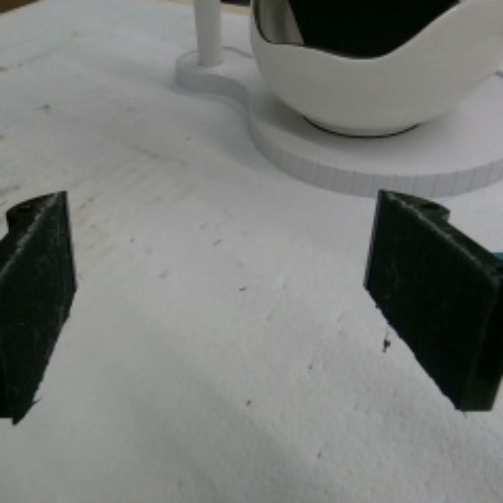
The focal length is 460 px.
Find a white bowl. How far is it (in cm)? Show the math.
Location: (368, 96)
Edge pixels: (259, 64), (499, 64)
Size in the image = 499 - 259 = 240 px
Actual size ≈ 11.5 cm
Depth = focal length × actual size / size in the image = 460 × 11.5 / 240 = 22.0 cm
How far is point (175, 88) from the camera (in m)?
0.371
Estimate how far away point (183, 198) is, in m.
0.262
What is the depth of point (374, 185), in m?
0.239
